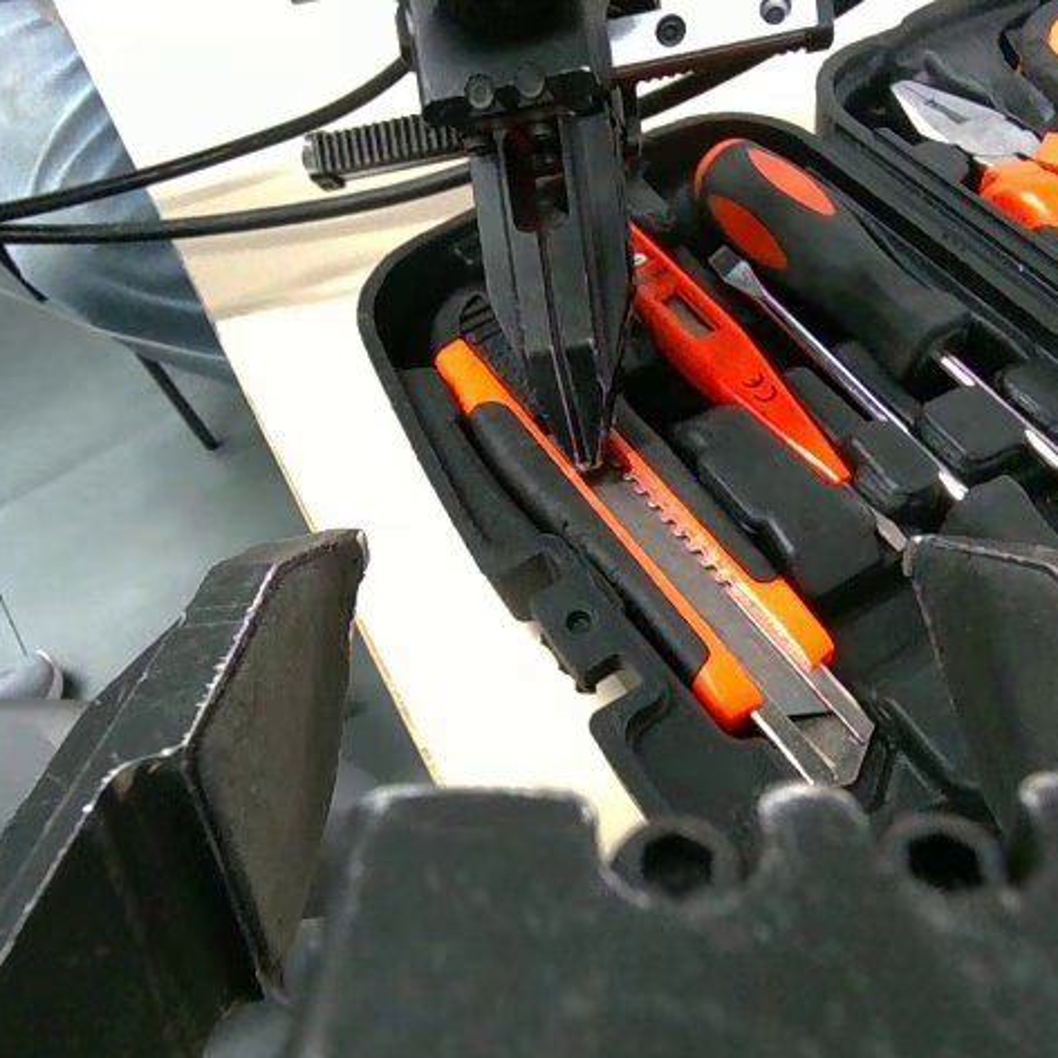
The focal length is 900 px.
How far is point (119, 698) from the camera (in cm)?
6.4
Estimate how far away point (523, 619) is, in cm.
18.7
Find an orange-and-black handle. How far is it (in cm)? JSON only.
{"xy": [796, 229], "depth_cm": 23.0}
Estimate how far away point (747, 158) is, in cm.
24.2
